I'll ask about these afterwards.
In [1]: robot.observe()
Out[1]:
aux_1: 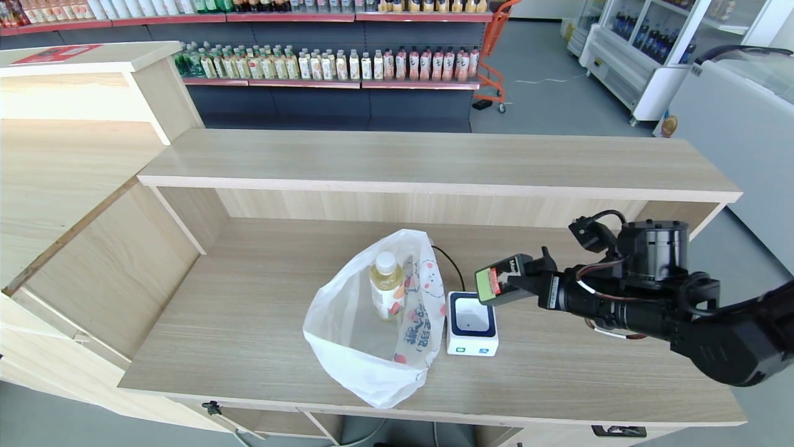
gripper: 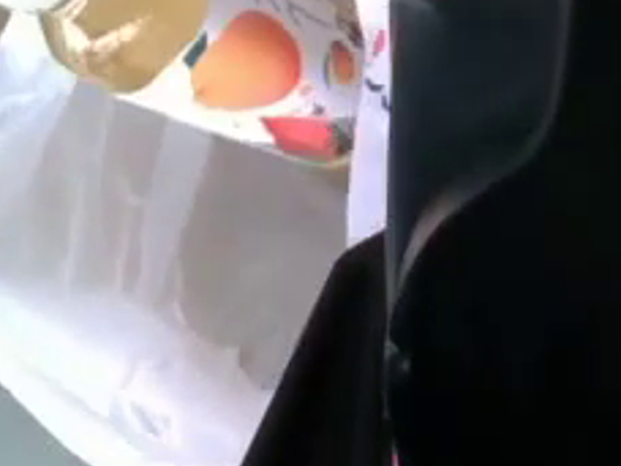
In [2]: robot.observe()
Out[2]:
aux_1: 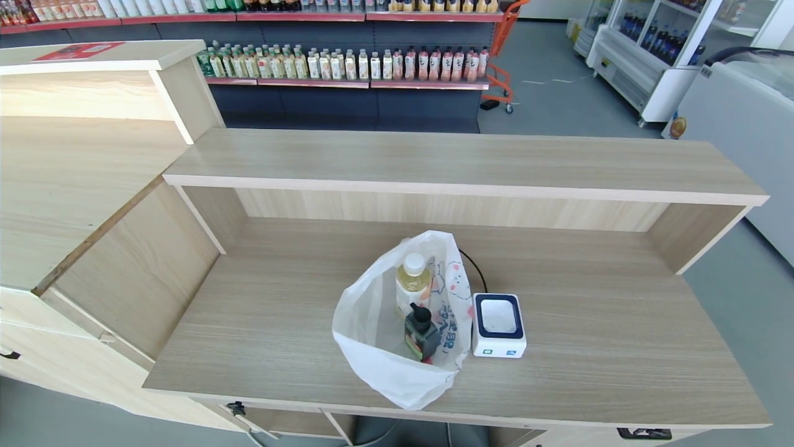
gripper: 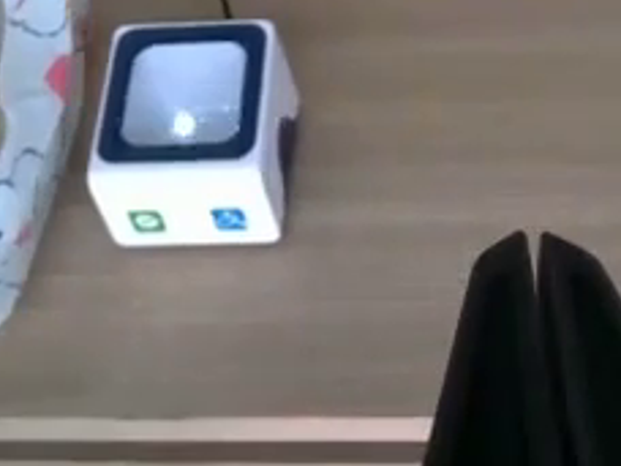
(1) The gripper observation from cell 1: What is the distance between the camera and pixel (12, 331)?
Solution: 405 mm
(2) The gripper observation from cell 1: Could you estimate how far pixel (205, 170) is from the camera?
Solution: 447 mm
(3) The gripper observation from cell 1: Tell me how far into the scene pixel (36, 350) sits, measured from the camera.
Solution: 398 mm
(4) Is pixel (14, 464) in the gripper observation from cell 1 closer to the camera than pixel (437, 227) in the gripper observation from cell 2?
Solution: no
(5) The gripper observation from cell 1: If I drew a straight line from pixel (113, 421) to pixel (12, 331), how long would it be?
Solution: 62 mm
